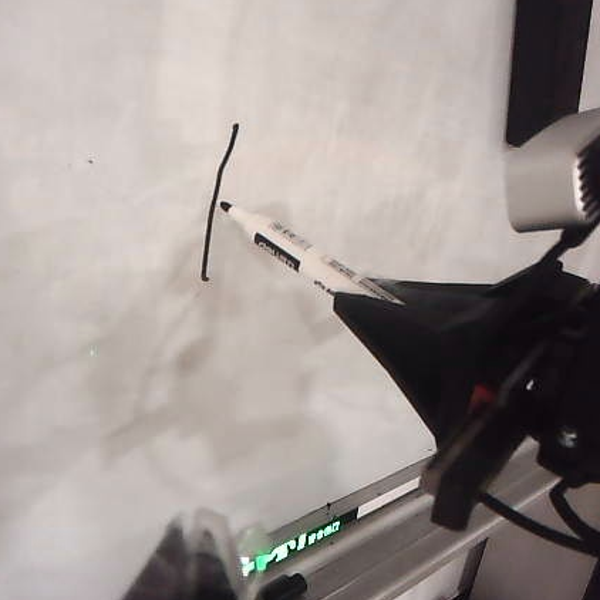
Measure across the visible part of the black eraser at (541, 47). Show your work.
Actual span ≈ 4.7 cm
Edges: (514, 44), (585, 53)
Span in pixels = √((585 − 514)² + (53 − 44)²) = 72 px
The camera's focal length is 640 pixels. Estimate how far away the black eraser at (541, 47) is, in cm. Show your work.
Distance from the camera = focal length × actual span / span in pixels = 640 × 4.7 / 72 = 41.8 cm
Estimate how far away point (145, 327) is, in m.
0.340
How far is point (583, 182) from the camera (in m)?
0.194
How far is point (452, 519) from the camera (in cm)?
19.1
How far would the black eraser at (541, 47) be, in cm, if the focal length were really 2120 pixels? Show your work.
Distance from the camera = focal length × actual span / span in pixels = 2120 × 4.7 / 72 = 138.4 cm
